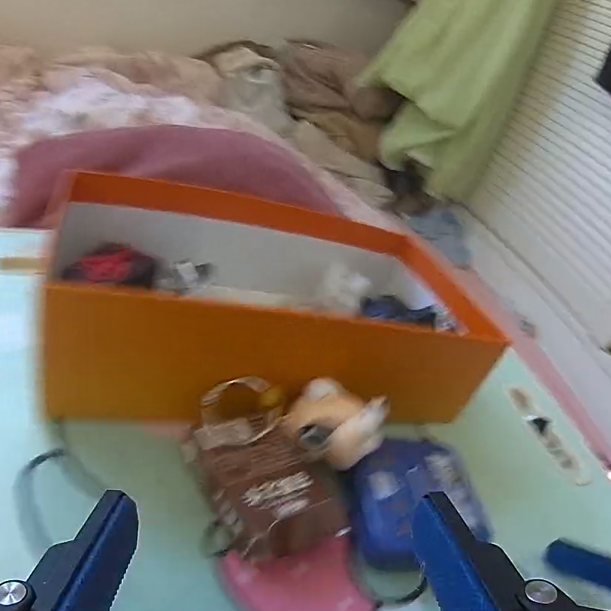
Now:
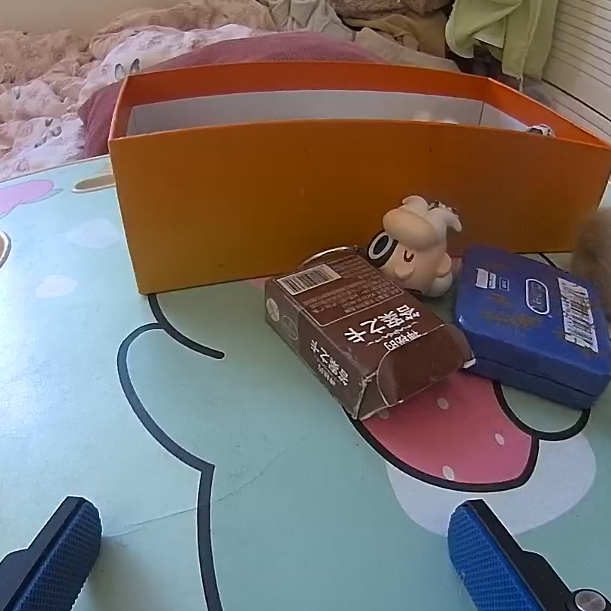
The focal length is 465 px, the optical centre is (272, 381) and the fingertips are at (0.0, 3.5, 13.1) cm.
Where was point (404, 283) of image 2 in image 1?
[303, 453]
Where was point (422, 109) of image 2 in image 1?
[337, 260]
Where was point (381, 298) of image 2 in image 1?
[280, 464]
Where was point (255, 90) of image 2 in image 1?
[189, 213]
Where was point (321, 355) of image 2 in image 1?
[222, 507]
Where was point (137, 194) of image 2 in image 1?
[60, 330]
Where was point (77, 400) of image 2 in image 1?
out of view
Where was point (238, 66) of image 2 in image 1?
[179, 187]
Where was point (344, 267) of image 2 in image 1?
[253, 429]
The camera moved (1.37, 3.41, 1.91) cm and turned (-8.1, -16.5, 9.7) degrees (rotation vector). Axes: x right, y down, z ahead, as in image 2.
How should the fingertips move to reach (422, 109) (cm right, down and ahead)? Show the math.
Match in image 1: (337, 260)
Lens distortion: too large to triangulate
Depth: about 24.5 cm
Right of the camera: about 9.5 cm
Down from the camera: about -17.1 cm
Offset = (right, down, depth) - fingertips = (9.5, -17.1, 24.5) - (0.0, 3.5, 13.1) = (9.5, -20.6, 11.4) cm
Between the fingers? no
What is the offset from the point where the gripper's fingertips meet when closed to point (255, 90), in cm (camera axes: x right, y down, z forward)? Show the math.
Match in image 1: (189, 213)
Lens distortion: too large to triangulate
Depth: about 22.3 cm
Right of the camera: about -0.9 cm
Down from the camera: about -16.3 cm
Offset = (right, down, depth) - fingertips = (-0.9, -16.3, 22.3) - (0.0, 3.5, 13.1) = (-0.9, -19.8, 9.2) cm
Between the fingers? no
